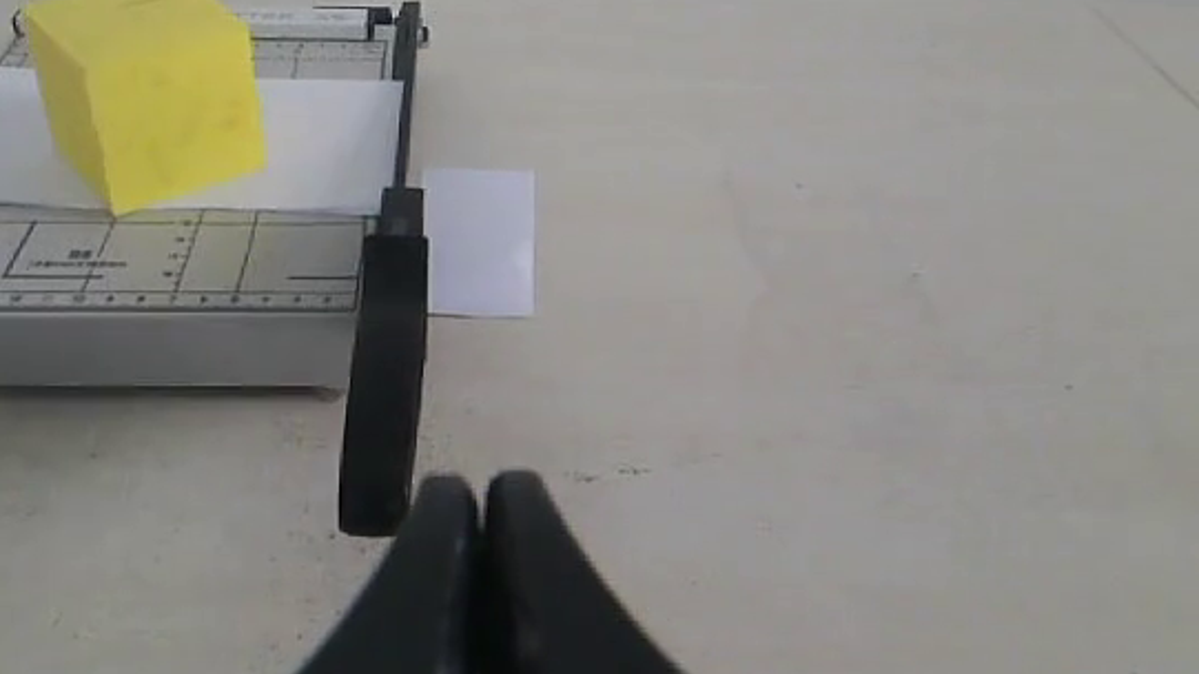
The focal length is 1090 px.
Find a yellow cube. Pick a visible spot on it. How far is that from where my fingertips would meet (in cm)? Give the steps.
Where the fingertips would meet: pixel (482, 552), depth ~ 12.0 cm
Yellow cube: pixel (142, 60), depth ~ 37.2 cm
Ahead = object depth - fingertip depth = 37.2 - 12.0 = 25.2 cm
Right of the fingertips ~ -11.6 cm
Down from the fingertips ~ -10.0 cm
Straight-line distance = sqrt(ahead**2 + right**2 + down**2) = sqrt(25.2**2 + (-11.6)**2 + (-10.0)**2) = 29.5 cm
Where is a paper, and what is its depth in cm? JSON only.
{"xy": [477, 207], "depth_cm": 47.4}
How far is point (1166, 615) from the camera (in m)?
0.311
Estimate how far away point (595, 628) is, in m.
0.085
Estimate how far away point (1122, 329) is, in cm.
41.2
